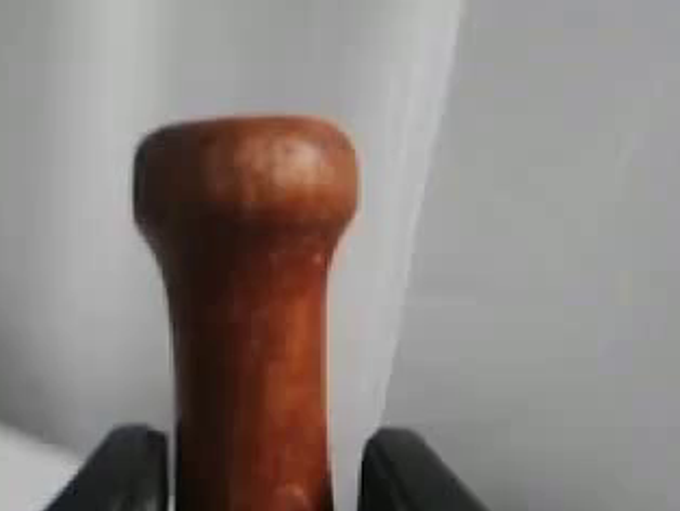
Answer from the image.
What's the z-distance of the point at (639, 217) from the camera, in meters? Approx. 0.538 meters
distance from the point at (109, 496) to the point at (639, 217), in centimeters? Approx. 47.4 centimeters
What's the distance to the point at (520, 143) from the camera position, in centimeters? Approx. 55.2 centimeters
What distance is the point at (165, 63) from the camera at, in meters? Approx. 0.604 meters
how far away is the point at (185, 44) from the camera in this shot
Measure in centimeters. Approx. 59.5 centimeters
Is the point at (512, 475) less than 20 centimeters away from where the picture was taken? No
